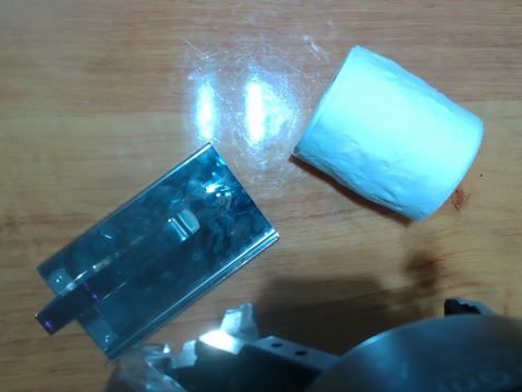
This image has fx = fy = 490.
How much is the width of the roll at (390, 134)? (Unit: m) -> 0.111m
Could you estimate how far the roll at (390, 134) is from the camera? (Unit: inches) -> 13.3in
